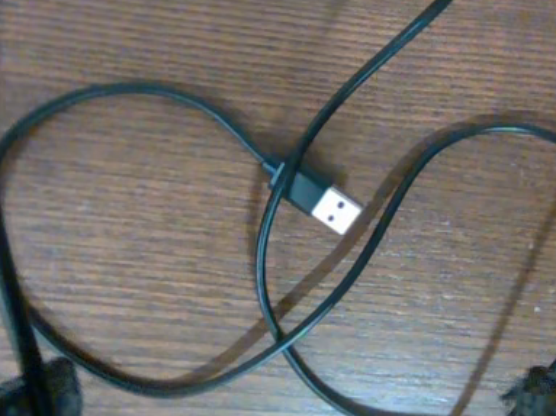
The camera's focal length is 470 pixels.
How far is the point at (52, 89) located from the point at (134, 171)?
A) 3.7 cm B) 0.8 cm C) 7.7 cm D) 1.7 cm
A)
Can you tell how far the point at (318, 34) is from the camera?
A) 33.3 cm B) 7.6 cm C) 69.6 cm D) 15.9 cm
D)
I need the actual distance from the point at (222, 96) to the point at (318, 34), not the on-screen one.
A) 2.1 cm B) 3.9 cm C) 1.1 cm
B)
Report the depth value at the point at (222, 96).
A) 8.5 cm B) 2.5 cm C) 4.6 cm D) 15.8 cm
D)
